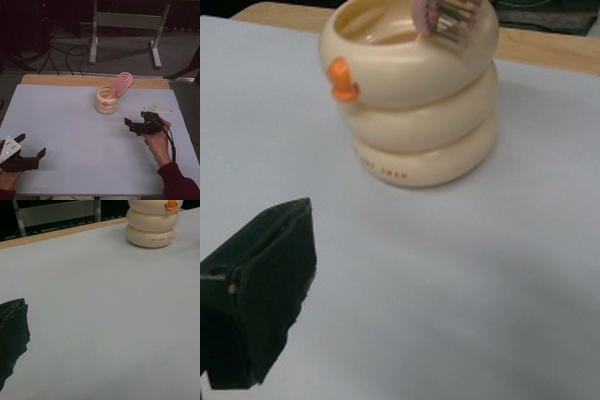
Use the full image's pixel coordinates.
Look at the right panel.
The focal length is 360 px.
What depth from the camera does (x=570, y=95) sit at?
0.905ft

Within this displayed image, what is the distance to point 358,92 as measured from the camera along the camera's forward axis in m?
0.184

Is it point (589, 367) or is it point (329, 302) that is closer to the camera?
point (589, 367)

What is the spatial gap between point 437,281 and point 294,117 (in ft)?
0.681

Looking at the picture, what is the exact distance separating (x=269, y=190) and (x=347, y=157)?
0.062 m

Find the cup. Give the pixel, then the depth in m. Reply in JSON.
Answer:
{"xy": [418, 107], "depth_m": 0.191}

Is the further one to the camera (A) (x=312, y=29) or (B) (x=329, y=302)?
(A) (x=312, y=29)

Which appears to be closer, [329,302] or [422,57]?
[422,57]

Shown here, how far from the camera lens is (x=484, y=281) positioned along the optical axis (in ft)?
0.635

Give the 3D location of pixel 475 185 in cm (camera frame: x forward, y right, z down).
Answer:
(23.6, 5.0, -0.9)

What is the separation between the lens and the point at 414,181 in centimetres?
22.8

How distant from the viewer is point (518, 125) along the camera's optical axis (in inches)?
10.45

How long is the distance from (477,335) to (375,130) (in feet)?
0.399

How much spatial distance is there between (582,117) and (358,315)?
8.17 inches

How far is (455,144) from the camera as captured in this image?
216mm

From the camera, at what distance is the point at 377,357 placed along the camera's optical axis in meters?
0.180

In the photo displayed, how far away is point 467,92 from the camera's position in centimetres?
19.4

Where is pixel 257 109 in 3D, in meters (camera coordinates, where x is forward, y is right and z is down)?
(0.348, -0.133, -0.085)
